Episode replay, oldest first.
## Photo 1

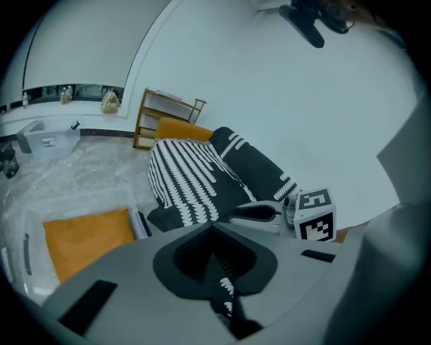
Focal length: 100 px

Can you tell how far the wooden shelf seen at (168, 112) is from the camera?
approx. 1.205 m
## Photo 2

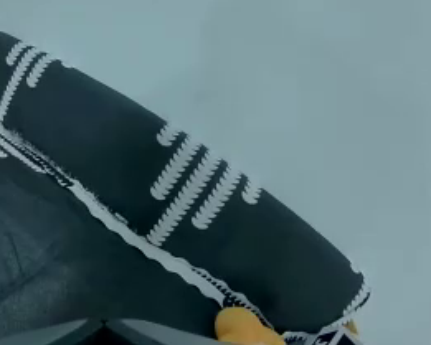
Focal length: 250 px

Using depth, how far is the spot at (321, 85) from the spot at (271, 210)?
approx. 0.341 m
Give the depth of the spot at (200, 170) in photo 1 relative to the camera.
approx. 0.666 m
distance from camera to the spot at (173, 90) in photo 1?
approx. 1.032 m
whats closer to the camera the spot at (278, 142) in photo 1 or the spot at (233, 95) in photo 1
the spot at (278, 142) in photo 1
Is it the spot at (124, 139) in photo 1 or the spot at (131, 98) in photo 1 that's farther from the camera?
the spot at (124, 139) in photo 1
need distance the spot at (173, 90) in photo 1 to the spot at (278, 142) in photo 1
approx. 1.338 m
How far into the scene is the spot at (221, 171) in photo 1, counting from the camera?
approx. 0.810 m
